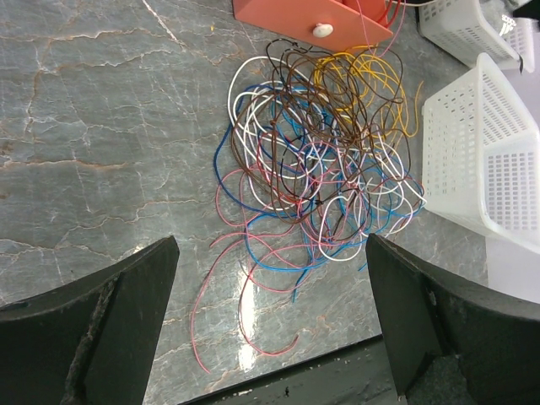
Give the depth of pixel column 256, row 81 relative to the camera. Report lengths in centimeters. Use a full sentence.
The camera sees pixel column 256, row 81 at a depth of 33.0 cm.
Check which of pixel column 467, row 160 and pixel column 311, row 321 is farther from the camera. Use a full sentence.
In terms of distance to the camera, between pixel column 467, row 160 and pixel column 311, row 321 the larger belongs to pixel column 467, row 160.
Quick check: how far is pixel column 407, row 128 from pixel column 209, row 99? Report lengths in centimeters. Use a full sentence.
From pixel column 407, row 128 to pixel column 209, row 99 it is 35.9 cm.
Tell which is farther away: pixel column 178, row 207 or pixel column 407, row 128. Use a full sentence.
Out of pixel column 178, row 207 and pixel column 407, row 128, the one further from the camera is pixel column 407, row 128.
